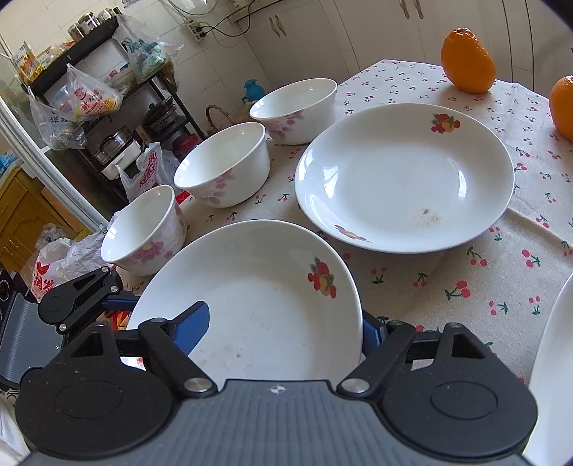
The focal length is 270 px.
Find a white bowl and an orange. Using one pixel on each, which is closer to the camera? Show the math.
White bowl: pixel (217, 183), depth ≈ 23.2 cm
Orange: pixel (468, 65), depth ≈ 20.9 cm
Compare the depths: 20.9 < 23.2
Closer: orange
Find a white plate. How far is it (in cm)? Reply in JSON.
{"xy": [273, 327], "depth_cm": 17.0}
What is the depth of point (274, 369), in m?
0.152
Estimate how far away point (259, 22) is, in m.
1.180
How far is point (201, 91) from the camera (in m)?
1.455
